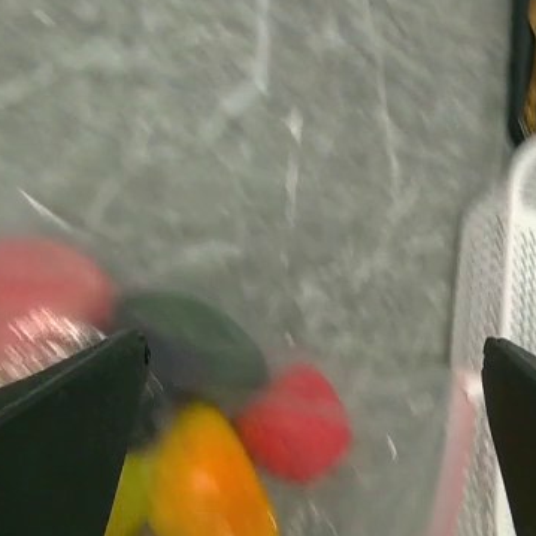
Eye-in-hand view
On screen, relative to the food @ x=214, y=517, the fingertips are higher.
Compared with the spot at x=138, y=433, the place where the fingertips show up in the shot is higher.
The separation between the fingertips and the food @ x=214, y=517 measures 18.3 cm.
